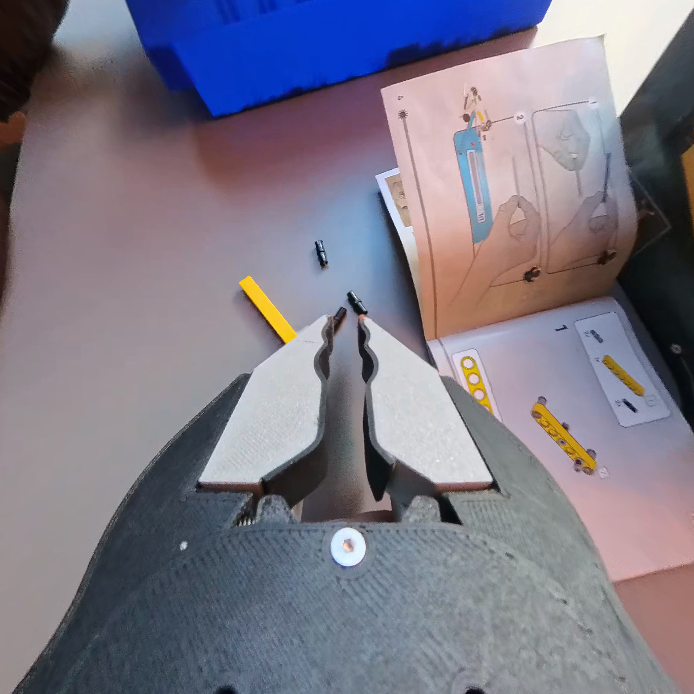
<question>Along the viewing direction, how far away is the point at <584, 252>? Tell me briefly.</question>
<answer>The range from the camera to the point at <584, 252> is 5.4 inches.</answer>
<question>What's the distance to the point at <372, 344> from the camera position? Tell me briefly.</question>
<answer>The range from the camera to the point at <372, 344> is 4.4 inches.</answer>
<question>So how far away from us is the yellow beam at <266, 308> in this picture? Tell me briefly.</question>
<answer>The camera sees the yellow beam at <266, 308> at a depth of 6.6 inches.</answer>
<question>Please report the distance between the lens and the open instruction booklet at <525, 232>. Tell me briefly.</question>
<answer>The estimated depth of the open instruction booklet at <525, 232> from the camera is 5.2 inches.</answer>
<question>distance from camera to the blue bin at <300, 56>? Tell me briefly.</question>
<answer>In this image, the depth of the blue bin at <300, 56> is roughly 8.0 inches.</answer>
